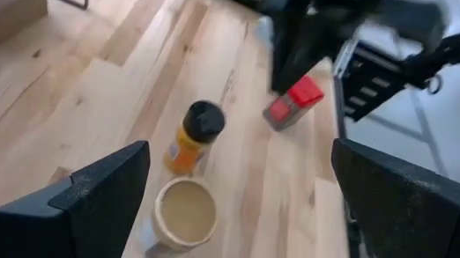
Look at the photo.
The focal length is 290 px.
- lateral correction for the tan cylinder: left
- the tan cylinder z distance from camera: 9 in
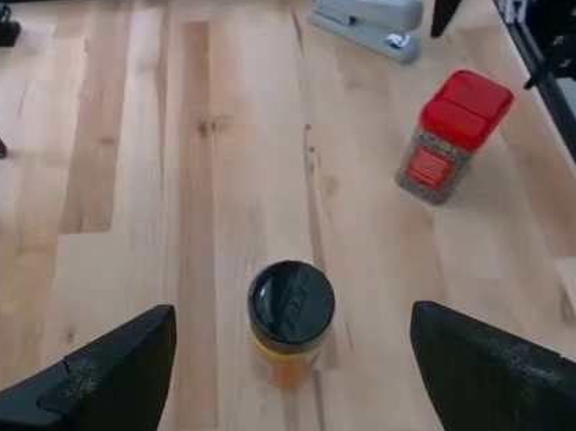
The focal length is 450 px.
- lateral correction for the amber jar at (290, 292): right
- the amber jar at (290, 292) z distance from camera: 9 in
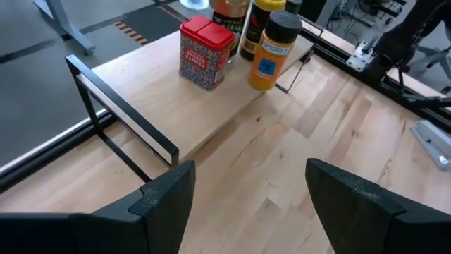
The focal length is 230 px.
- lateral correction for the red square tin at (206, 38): left
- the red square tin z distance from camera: 11 in
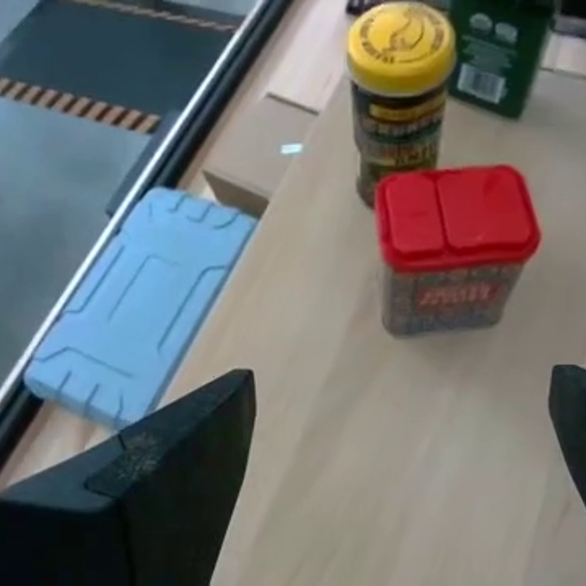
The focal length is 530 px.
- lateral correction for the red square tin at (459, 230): right
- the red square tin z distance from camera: 9 in
